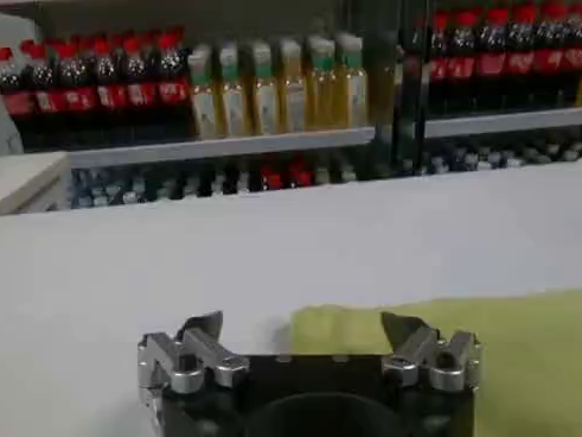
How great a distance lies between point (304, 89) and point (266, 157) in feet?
0.862

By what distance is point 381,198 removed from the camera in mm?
429

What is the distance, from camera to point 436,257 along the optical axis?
326mm

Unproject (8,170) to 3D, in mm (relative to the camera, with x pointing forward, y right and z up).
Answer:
(623, -462, 79)

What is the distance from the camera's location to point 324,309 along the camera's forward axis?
269 millimetres

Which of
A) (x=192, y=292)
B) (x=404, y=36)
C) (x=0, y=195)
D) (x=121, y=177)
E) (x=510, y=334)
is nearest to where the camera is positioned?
(x=510, y=334)

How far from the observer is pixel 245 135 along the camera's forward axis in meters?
0.951

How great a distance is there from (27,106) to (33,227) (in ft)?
2.036

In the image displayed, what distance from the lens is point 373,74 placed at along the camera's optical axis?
927 millimetres

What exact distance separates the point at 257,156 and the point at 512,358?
994mm

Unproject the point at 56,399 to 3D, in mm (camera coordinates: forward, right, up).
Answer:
(215, -133, -102)

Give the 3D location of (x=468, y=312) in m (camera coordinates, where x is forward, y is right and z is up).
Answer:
(0.262, 0.118, -0.063)

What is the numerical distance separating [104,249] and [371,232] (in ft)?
0.825

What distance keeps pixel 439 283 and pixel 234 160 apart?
960mm

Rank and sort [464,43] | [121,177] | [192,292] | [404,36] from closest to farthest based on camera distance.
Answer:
[192,292], [404,36], [464,43], [121,177]

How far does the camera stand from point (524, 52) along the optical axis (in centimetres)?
94.6

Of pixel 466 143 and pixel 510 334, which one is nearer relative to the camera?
pixel 510 334

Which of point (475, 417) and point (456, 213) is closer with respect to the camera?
point (475, 417)

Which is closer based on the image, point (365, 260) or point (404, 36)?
point (365, 260)

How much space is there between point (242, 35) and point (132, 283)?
1.001 metres

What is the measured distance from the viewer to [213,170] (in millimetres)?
1179

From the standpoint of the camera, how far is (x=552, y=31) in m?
0.937

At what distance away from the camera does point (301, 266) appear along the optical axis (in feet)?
1.059
